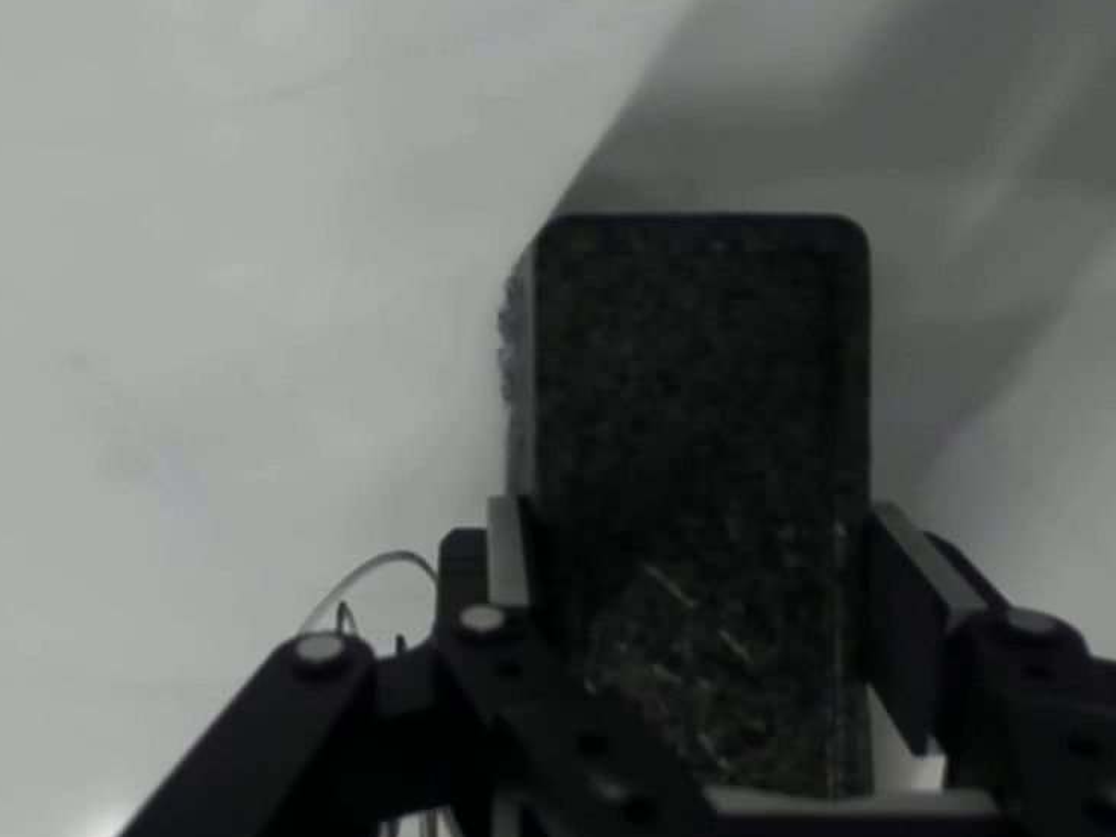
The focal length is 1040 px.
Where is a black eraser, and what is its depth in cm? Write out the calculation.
Location: (704, 344)
Endpoints: (528, 506), (865, 505)
Span in the image = sqrt((865 - 528)**2 + (506 - 505)**2) = 337 px
True span ~ 5.0 cm
Distance from the camera = focal length * true span / span in the image = 1040 * 5.0 / 337 = 15.4 cm
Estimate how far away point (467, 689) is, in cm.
11.0
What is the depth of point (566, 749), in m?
0.095
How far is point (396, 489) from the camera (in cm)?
17.8
